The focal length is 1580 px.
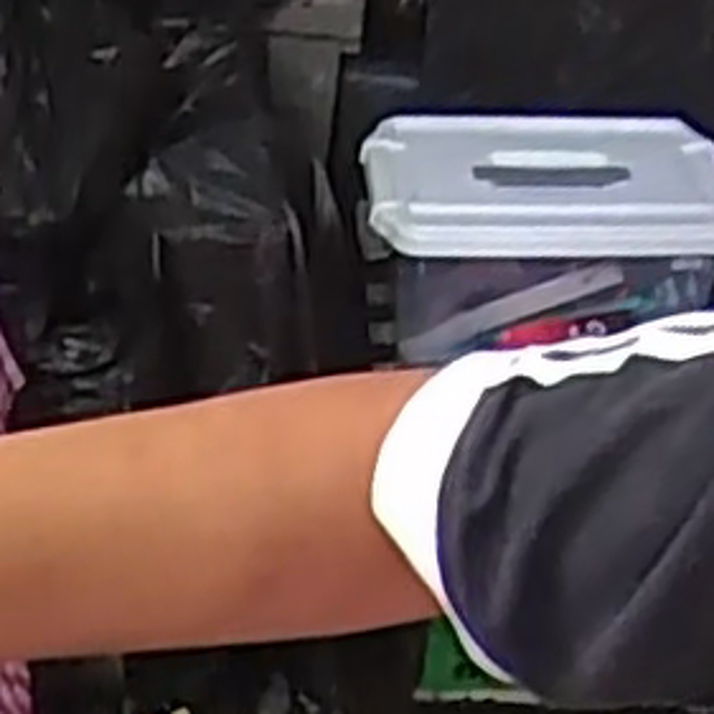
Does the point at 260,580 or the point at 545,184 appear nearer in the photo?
the point at 260,580

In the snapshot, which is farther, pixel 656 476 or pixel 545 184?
pixel 545 184

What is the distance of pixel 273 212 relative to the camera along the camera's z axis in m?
1.352

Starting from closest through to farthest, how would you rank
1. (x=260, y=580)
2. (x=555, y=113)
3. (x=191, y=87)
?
1. (x=260, y=580)
2. (x=191, y=87)
3. (x=555, y=113)

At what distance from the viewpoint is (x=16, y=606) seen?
1.252 ft

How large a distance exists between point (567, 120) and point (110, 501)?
4.557 feet

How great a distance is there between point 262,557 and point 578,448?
88 millimetres

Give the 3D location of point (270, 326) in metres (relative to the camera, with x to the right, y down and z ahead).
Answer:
(-0.074, -0.026, 1.367)

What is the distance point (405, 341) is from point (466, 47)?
0.334m

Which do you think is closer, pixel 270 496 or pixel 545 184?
pixel 270 496

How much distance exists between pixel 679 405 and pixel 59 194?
96.8cm

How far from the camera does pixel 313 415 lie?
452mm

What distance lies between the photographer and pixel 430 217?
1597 mm

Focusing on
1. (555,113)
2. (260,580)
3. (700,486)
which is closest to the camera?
(700,486)

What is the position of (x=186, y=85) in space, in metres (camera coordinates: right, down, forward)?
(-0.162, -0.260, 1.530)

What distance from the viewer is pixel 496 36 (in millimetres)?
1718

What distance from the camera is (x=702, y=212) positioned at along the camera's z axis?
1.609 meters

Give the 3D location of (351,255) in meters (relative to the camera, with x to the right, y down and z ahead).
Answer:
(-0.005, -0.115, 1.791)

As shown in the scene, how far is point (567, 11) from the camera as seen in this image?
1725 millimetres

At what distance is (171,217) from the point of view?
1330 millimetres

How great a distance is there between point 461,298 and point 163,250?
1.448ft

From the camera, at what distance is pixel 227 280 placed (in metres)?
1.305

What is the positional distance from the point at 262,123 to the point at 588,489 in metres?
1.064
